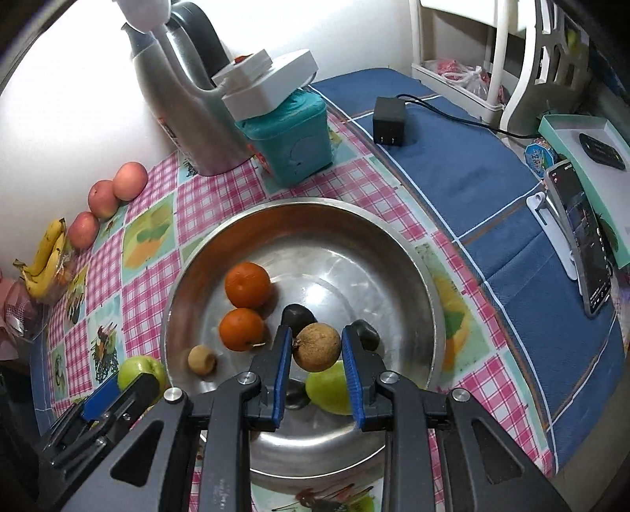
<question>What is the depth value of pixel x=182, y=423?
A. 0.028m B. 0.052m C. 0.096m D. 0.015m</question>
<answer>B.</answer>
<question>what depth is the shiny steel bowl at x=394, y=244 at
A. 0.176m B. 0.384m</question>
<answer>A.</answer>
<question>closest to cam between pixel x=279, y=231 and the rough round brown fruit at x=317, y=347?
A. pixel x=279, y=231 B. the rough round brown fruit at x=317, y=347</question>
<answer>B.</answer>
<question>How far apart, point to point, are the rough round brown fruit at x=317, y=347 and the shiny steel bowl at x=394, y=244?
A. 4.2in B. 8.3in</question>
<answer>A.</answer>
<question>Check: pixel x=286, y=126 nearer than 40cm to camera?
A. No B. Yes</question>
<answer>B.</answer>
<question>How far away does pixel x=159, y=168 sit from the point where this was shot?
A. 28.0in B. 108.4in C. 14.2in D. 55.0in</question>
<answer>C.</answer>
